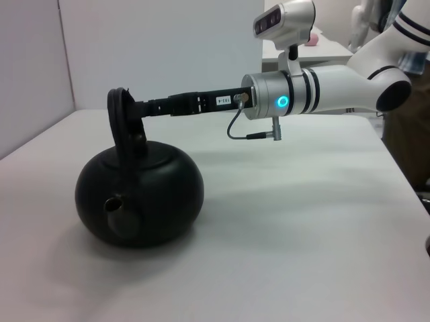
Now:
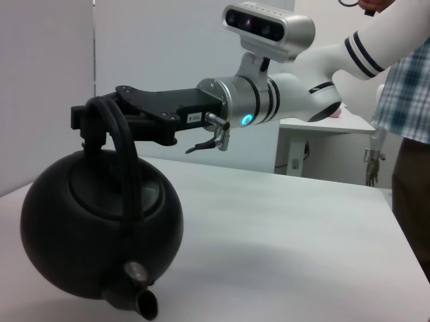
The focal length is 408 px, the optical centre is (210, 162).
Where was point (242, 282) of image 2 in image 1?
[246, 226]
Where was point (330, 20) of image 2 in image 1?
out of view
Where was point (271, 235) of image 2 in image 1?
[267, 176]
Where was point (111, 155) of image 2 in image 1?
moved
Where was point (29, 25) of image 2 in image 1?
out of view
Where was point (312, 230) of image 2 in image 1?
[306, 167]
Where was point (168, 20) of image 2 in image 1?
out of view
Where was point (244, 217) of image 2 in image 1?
[238, 161]
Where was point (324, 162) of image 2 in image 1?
hidden
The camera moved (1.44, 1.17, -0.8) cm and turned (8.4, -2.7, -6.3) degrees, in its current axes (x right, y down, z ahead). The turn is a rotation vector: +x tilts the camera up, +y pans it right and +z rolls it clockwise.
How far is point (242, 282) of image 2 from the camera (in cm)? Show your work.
Same point in image 1: (246, 226)
Lens distortion: small
Corrected for the turn = (246, 226) rotated by (-8.4, 2.7, 6.3) degrees = (256, 294)
Shift in x = 256 - 242 = 14 px
Pixels from centre = 256 - 210 = 46 px
Depth = (focal length × move right - pixels from centre × move ahead) / shift = (408 × 1.44 - 46 × (-0.8)) / 14 = (587.52 - (-36.8)) / 14 = 624.32 / 14 = 44.6 cm
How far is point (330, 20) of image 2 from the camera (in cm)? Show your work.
Same point in image 1: out of view, so can't triangulate
Estimated depth ≈ 240.0 cm
